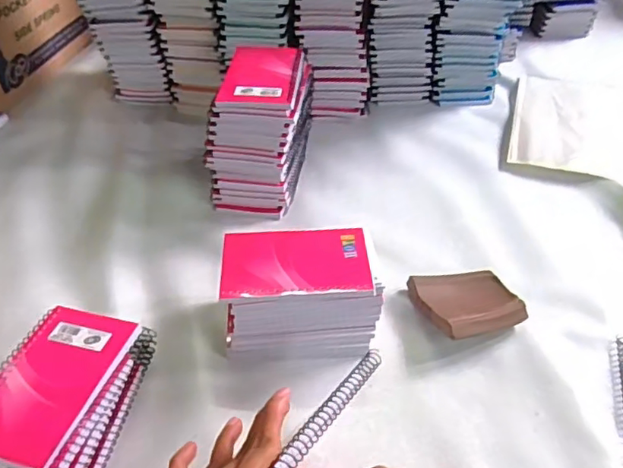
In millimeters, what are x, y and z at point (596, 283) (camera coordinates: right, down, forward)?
(297, 51, 571)

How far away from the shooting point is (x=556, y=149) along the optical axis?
0.731m

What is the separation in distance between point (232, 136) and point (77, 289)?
231 millimetres

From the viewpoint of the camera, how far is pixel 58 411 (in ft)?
1.312

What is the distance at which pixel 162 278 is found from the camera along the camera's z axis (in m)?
0.582

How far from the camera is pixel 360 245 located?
19.74 inches

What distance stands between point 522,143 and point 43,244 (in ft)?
2.040

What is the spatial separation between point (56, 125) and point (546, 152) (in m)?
0.695

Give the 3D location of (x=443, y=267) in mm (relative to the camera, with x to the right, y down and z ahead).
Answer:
(143, 36, 595)

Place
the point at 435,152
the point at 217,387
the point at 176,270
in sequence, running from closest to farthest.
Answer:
the point at 217,387 < the point at 176,270 < the point at 435,152

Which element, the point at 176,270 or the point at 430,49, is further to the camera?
the point at 430,49

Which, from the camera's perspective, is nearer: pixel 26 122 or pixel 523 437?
pixel 523 437

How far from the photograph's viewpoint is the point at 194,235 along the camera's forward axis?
0.634 meters

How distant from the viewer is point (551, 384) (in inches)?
18.96

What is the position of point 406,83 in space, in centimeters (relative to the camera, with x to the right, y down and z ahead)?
(14.7, -23.3, 84.8)

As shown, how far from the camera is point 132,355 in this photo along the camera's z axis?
0.445m

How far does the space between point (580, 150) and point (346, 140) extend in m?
0.317

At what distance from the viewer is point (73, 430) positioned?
0.391 meters

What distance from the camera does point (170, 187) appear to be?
70.4cm

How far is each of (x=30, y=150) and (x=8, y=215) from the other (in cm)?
13.4

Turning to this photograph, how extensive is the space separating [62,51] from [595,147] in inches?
34.35

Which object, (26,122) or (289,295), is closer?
(289,295)

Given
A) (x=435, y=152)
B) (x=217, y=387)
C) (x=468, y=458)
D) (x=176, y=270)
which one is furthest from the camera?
(x=435, y=152)
